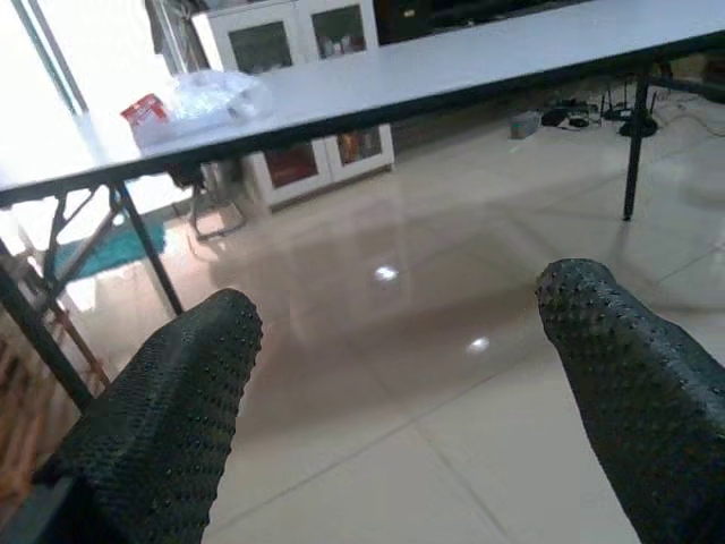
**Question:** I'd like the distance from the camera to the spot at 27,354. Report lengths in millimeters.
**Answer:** 969

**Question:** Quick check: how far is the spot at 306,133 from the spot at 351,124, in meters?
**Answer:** 0.064

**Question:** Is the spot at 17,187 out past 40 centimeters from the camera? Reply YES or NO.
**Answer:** YES

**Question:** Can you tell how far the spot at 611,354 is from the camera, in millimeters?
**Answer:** 75

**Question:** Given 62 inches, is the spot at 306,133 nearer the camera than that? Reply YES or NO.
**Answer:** YES

